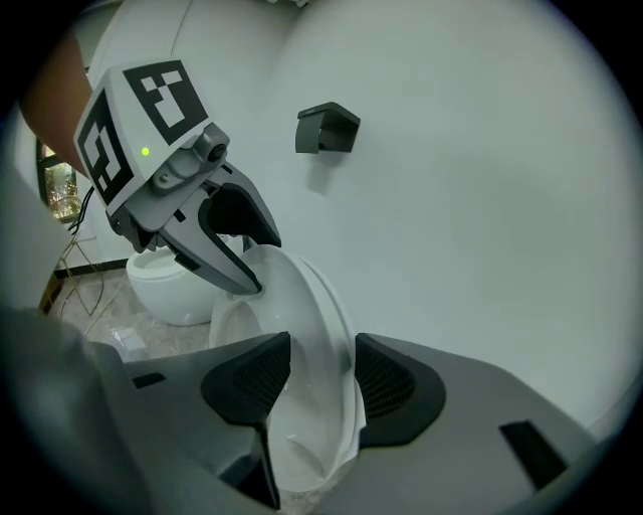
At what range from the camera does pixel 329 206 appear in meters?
0.453

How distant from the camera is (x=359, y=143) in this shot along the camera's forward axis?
1.100ft

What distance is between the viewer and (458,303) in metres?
0.218

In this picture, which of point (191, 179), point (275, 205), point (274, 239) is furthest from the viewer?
point (275, 205)

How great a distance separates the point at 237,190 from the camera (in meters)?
0.123

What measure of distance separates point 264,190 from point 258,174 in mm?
183

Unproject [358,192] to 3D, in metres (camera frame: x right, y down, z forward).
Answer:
(0.090, -0.174, 0.365)

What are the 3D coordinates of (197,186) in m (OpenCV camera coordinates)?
(-0.093, -0.054, 0.086)

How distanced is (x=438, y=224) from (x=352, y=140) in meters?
0.311

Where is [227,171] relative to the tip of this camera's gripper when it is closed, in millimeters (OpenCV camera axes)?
(-82, -136, 9)

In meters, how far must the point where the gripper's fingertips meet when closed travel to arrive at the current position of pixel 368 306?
0.311

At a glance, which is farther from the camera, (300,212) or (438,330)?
(300,212)

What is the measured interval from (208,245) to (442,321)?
0.377 m

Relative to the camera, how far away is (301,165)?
1.758 ft

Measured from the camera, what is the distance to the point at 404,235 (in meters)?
0.292

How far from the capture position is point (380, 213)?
0.328 m

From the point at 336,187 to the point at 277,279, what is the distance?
382 mm

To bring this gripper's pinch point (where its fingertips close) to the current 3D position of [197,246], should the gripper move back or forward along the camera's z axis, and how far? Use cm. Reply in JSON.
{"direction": "back", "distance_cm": 1.8}

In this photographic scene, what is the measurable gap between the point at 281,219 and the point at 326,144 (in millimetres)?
398

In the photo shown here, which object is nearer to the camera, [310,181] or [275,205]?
[310,181]

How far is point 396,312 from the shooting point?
321 millimetres

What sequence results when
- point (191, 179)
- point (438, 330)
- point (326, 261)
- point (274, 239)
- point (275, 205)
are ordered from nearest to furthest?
point (191, 179) < point (274, 239) < point (438, 330) < point (326, 261) < point (275, 205)

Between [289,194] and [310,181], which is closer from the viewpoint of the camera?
[310,181]

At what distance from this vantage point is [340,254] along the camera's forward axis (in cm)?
44.2

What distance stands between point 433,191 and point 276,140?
0.841 m

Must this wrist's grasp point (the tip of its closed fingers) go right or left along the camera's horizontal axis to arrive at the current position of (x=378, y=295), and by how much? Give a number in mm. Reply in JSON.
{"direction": "right", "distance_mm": 143}

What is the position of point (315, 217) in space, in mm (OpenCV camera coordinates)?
(-24, -146, 508)
